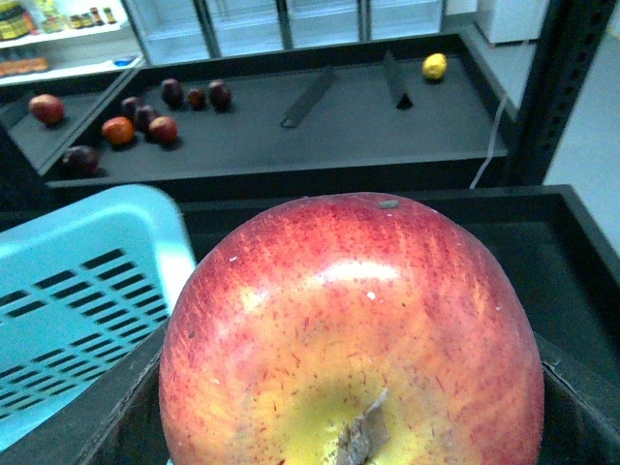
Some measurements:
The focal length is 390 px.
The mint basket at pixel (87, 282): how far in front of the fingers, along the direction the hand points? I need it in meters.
0.124
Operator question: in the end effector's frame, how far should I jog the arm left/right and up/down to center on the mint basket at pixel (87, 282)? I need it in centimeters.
left: 15.2, down: 8.0
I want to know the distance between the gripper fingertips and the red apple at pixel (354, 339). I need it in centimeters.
4.6
